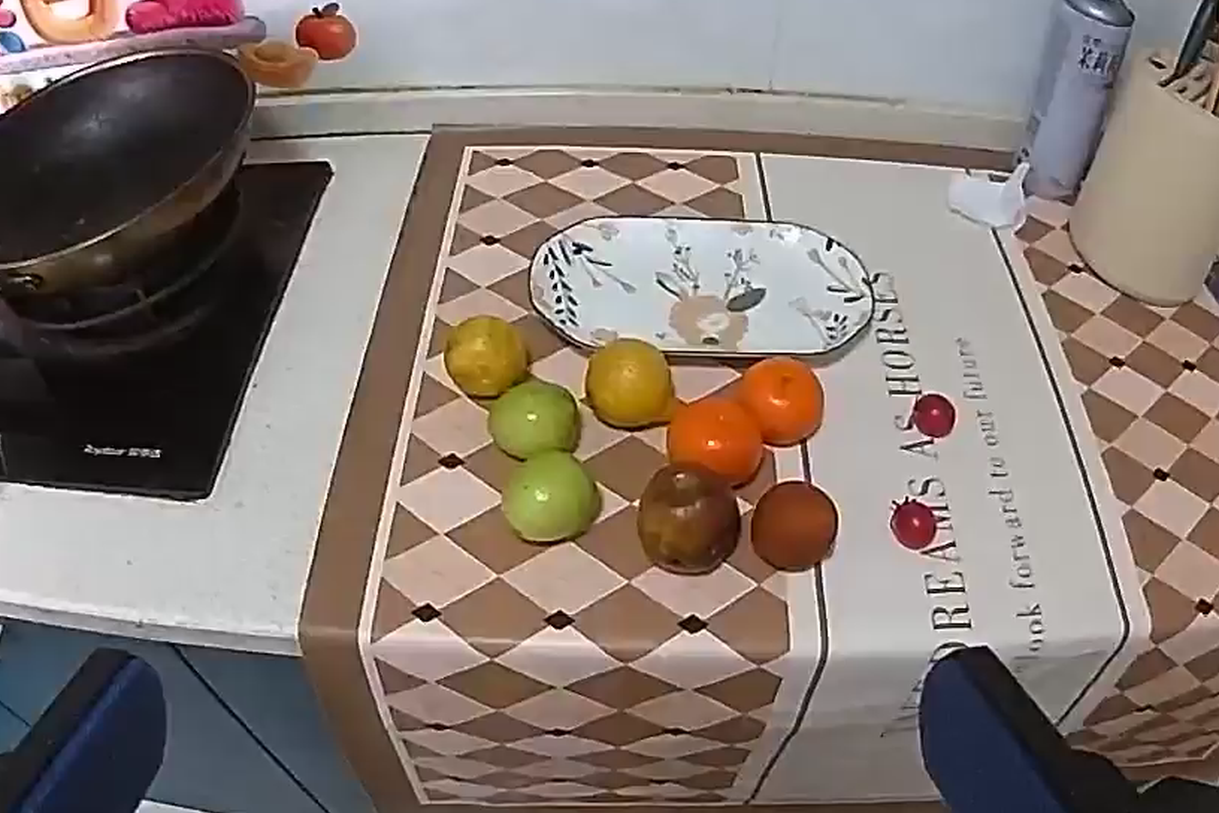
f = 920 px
Which way should I slide the crop box to centre the wok at (94, 171), right or left?

left

To push the wok at (94, 171) off the nearer of the photo's left and right edges, which side of it do I poke, right or left?

right

Say someone nudges the utensil holder at (1170, 193) straight toward the middle of the picture. Would it slide left or right?

left

